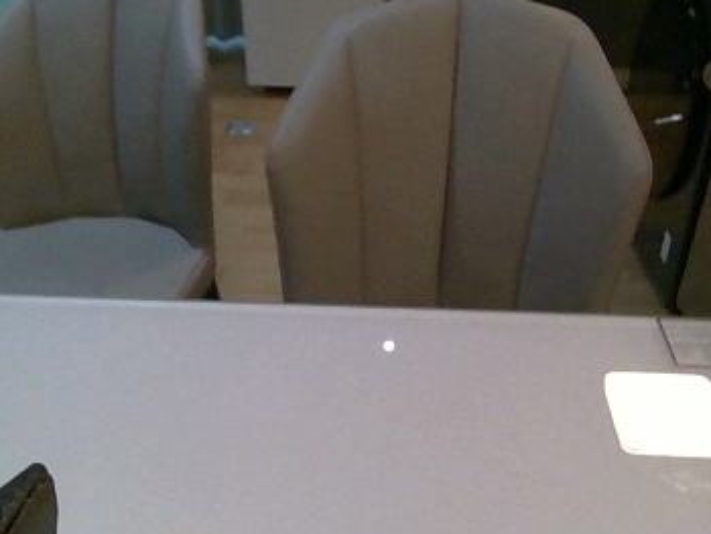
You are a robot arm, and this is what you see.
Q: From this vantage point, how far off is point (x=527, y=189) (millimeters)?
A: 1077
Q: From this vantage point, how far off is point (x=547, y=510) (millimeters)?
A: 570
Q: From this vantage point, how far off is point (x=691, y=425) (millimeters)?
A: 654
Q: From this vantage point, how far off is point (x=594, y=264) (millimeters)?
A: 1060
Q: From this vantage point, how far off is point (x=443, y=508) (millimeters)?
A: 569
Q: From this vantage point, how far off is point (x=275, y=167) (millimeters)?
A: 1032
